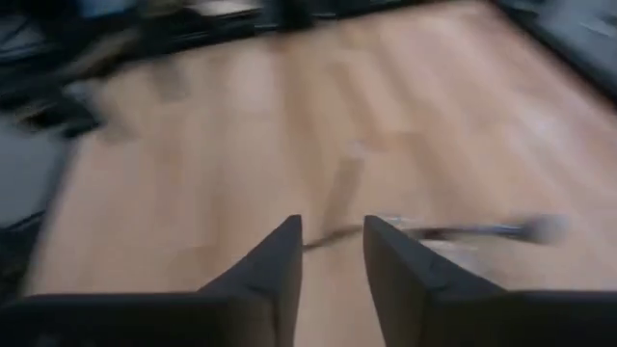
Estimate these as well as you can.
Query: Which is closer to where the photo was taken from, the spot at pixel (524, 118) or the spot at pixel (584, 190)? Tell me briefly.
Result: The spot at pixel (584, 190) is closest.
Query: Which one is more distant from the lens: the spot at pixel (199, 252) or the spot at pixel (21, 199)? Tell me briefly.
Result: The more distant is the spot at pixel (21, 199).
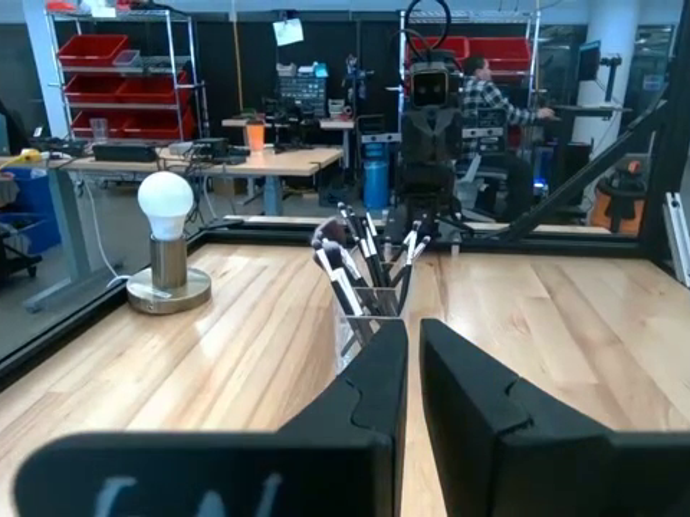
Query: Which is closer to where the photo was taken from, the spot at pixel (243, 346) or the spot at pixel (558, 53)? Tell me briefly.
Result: The spot at pixel (243, 346) is closest.
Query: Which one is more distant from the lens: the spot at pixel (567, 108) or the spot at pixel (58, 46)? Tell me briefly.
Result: The more distant is the spot at pixel (58, 46).
